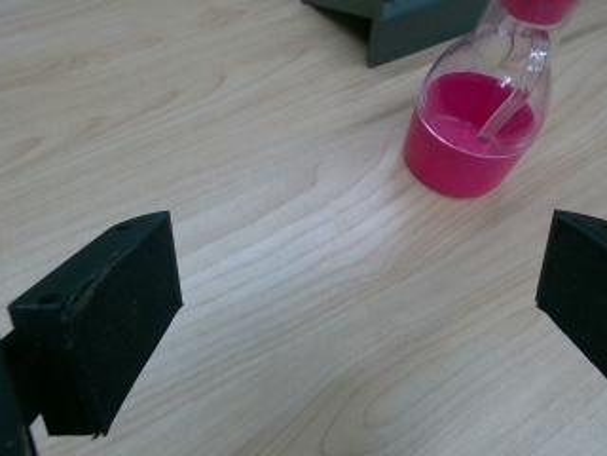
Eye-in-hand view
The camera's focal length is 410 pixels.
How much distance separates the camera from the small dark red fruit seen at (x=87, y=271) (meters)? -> no small dark red fruit visible
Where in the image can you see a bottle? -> (x=478, y=133)
